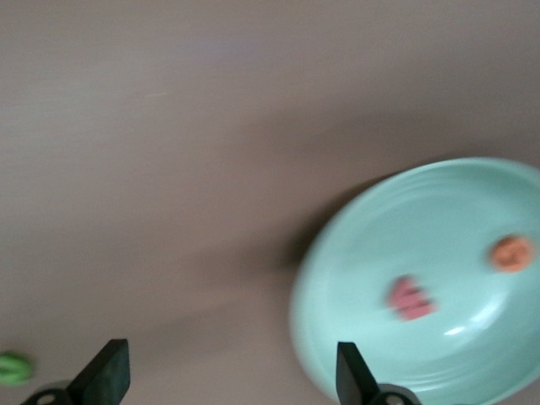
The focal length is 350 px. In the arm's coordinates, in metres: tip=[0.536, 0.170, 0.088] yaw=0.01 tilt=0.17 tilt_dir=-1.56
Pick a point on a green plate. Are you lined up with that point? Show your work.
Green plate: pixel (348, 275)
Where the gripper would land: (242, 267)
Offset right in the image ~ 0.074 m
Offset up in the image ~ -0.004 m
Image right, in the arm's axes = (cos(yaw), sin(yaw)) = (cos(0.01), sin(0.01)) = (1.000, 0.010)
Image up, in the arm's axes = (-sin(yaw), cos(yaw)) = (-0.010, 1.000)
Move = offset right * image right + offset up * image up = 0.074 * (1.000, 0.010) + (-0.004) * (-0.010, 1.000) = (0.074, -0.003) m
Target = tip + move = (0.536, 0.170) + (0.074, -0.003) = (0.610, 0.167) m
Length of the move = sqrt(0.074**2 + (-0.003)**2) = 0.074 m
Lined up (within 0.02 m)? 0.074 >= 0.02, so no
